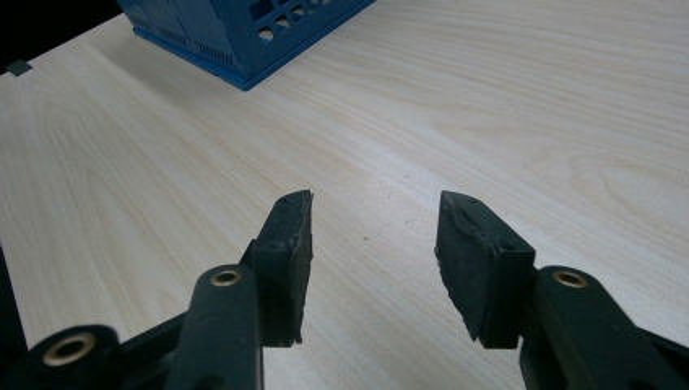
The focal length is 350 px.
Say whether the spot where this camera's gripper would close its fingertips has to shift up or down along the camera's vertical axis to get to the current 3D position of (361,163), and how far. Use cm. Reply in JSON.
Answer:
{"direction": "up", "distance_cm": 2.5}

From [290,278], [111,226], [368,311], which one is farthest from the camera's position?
[111,226]

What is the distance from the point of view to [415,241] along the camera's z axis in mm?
173

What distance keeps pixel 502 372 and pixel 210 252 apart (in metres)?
0.151

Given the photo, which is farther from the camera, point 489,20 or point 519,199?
point 489,20

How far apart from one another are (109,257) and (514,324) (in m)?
0.218

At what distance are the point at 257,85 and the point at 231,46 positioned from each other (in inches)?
1.39

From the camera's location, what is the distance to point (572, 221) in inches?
6.37

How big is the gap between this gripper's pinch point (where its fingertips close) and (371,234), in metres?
0.069

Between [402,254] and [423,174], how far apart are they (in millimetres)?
51

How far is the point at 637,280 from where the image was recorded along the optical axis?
14.1 cm

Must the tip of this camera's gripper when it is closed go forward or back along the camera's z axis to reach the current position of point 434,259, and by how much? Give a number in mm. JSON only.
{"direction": "forward", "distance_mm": 52}

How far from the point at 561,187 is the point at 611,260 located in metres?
0.041

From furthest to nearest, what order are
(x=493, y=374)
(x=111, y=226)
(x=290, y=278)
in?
1. (x=111, y=226)
2. (x=493, y=374)
3. (x=290, y=278)

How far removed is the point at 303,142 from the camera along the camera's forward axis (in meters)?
0.235

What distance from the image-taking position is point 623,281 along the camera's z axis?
142 millimetres

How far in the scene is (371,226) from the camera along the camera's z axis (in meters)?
0.183

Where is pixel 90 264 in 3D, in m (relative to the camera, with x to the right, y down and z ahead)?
(-0.149, 0.041, 0.206)

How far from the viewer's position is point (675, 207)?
6.15 inches

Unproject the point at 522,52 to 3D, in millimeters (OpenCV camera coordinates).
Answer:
(126, -100, 247)

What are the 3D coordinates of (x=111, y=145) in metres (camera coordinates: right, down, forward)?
(-0.186, -0.039, 0.280)

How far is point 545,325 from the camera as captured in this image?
0.062 m

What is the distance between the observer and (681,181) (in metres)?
0.163

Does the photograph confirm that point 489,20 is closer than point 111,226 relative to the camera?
No

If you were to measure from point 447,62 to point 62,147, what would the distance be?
1.043 ft

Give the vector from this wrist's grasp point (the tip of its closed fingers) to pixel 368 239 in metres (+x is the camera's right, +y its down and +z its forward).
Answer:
(0.003, 0.016, 0.066)

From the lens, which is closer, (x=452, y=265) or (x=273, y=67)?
(x=452, y=265)
